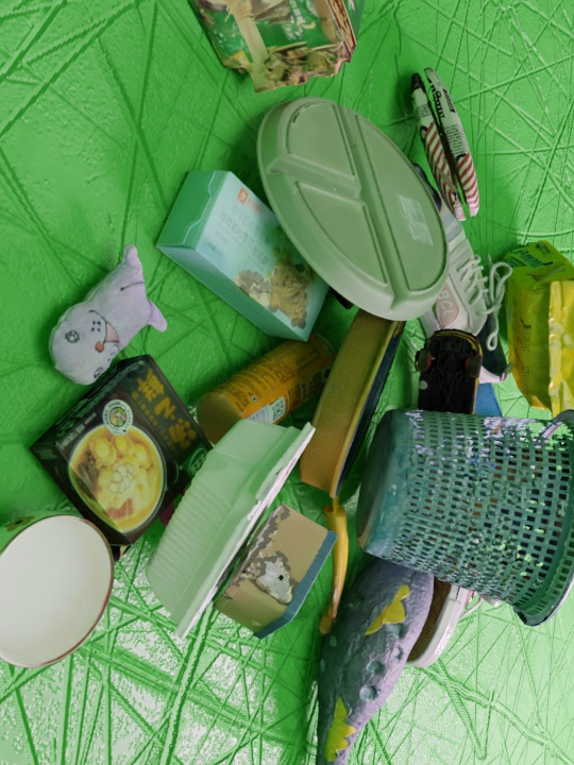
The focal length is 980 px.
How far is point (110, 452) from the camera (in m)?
0.745
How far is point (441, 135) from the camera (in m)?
0.969
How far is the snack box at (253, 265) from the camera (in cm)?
84.8
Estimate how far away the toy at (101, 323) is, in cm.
75.0
